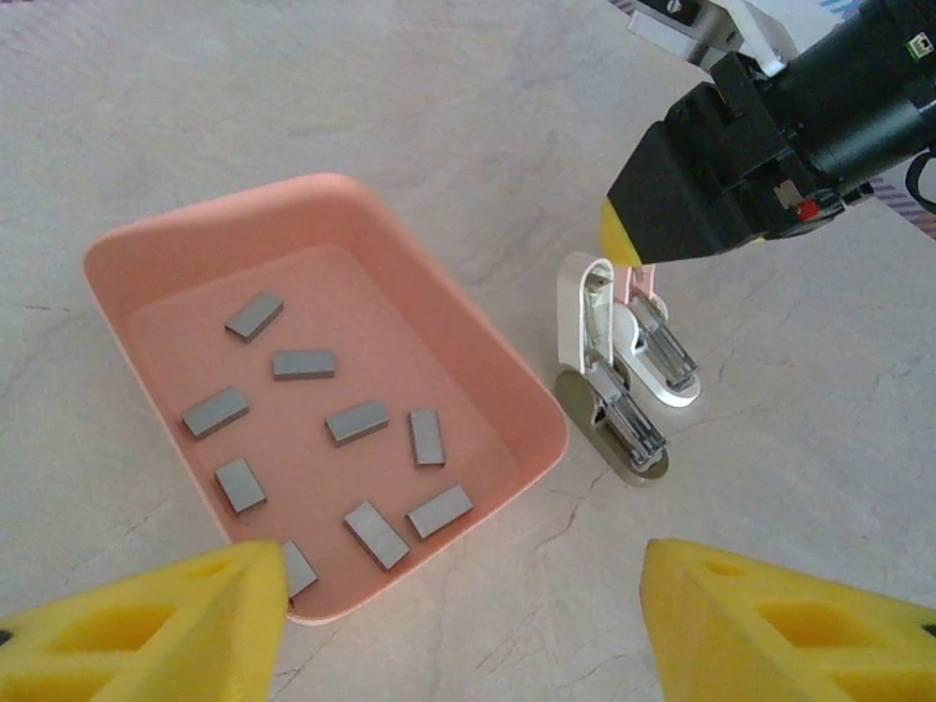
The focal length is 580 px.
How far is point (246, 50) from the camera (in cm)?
40.3
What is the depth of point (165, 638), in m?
0.061
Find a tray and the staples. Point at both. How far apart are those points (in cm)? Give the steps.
Tray: at (468, 313), depth ≈ 25.5 cm
Staples: at (359, 421), depth ≈ 24.9 cm
Offset in the image plane ≈ 6.7 cm
Depth offset = 25.5 − 24.9 = 0.6 cm
Distance = √(offset in the image plane² + depth offset²) = √(6.7² + 0.6²) = 6.7 cm
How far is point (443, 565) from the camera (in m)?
0.230
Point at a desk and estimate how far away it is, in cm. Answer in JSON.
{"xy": [221, 119], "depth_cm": 35.5}
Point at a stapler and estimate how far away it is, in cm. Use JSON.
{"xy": [622, 380], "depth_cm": 27.8}
